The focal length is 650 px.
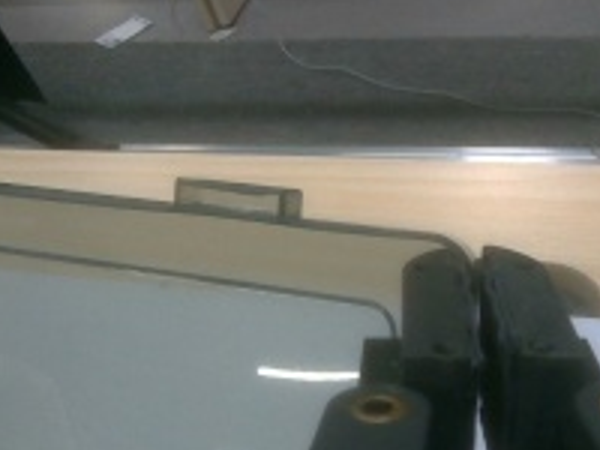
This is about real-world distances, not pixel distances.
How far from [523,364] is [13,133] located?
1.55 metres

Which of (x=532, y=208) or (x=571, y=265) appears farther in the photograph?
(x=532, y=208)

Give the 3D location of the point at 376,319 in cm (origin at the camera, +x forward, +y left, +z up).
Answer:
(24.1, -2.9, -3.5)

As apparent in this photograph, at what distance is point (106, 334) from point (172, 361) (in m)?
0.03

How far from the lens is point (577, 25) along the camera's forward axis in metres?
1.43

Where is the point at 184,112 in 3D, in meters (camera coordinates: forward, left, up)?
(1.624, 0.263, 0.264)

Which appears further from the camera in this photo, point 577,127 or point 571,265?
point 577,127

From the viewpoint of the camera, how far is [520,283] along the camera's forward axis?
90 millimetres

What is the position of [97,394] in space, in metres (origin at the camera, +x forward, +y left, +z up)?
(0.255, 0.074, -0.063)

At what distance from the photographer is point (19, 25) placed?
2035 millimetres

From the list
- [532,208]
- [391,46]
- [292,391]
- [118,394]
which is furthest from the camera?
[391,46]

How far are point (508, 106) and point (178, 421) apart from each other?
3.951 ft

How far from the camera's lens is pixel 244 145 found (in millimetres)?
1451

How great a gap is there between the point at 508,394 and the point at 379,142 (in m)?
1.28

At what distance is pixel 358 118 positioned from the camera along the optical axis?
139.8 cm

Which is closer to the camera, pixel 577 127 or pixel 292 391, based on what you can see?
pixel 292 391

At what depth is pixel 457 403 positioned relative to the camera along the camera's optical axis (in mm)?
73

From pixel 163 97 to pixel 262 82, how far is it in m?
0.24

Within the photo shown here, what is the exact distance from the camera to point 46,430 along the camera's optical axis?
25.0cm

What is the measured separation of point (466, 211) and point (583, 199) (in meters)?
0.05

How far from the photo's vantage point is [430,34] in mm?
1534

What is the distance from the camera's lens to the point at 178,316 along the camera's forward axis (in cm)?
26.9

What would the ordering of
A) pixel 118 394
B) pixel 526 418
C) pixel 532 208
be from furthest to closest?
pixel 532 208
pixel 118 394
pixel 526 418
